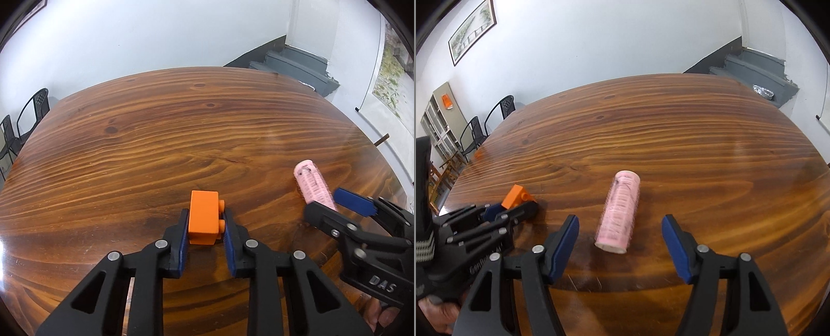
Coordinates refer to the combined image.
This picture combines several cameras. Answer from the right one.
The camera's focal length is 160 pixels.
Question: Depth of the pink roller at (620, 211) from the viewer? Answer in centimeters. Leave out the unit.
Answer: 12.0

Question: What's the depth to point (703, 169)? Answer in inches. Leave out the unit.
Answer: 6.4

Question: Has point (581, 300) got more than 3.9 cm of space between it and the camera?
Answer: yes

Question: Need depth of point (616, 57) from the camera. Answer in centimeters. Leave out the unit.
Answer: 130.6

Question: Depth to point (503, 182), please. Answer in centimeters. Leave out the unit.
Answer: 22.0

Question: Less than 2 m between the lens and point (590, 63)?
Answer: yes

